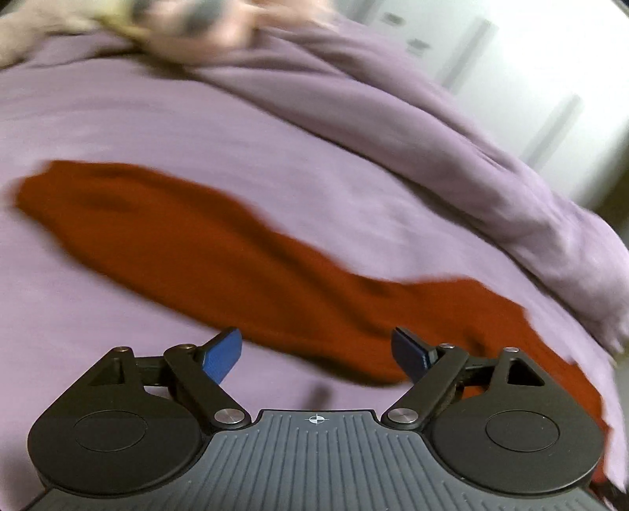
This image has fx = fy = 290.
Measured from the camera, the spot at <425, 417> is 0.060 meters away.
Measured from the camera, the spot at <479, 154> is 0.514 meters away.
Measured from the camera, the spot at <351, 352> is 0.201 meters away.
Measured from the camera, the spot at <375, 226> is 0.357 meters away.
